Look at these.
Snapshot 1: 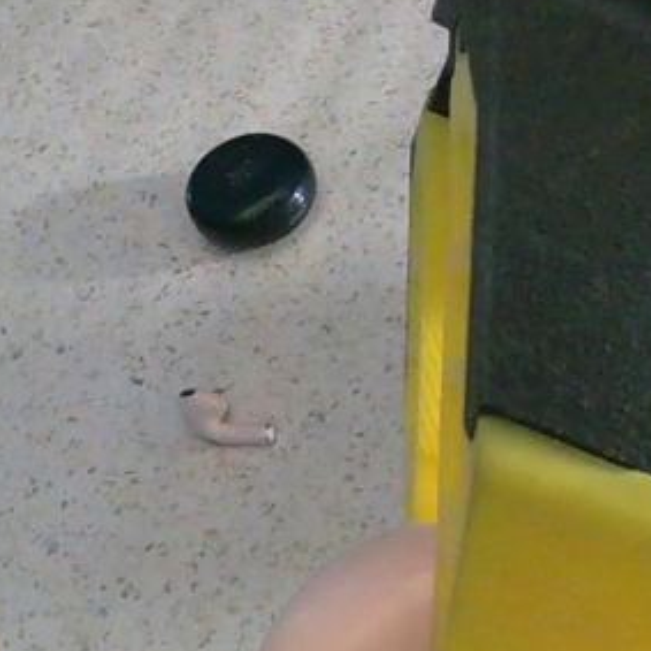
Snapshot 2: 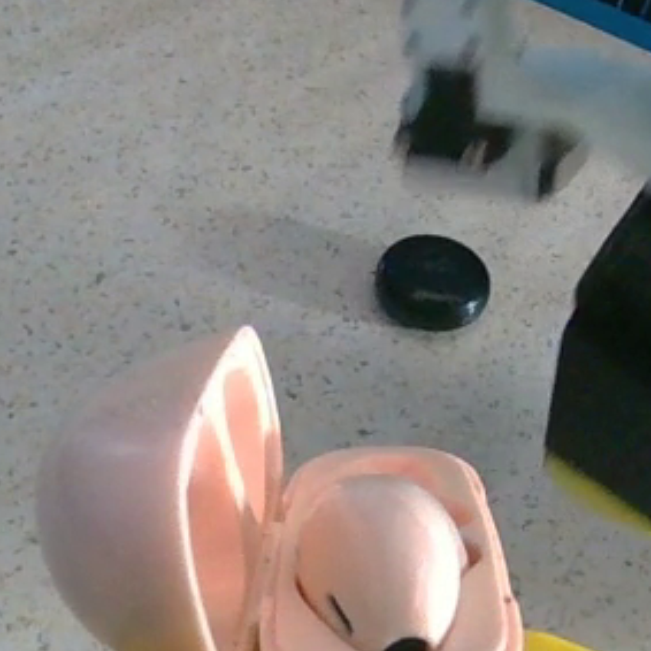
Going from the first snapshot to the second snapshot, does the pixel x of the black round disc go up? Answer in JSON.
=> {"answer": "yes"}
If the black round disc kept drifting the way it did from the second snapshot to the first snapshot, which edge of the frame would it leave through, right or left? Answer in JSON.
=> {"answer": "left"}
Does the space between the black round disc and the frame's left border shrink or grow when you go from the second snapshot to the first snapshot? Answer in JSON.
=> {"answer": "shrink"}
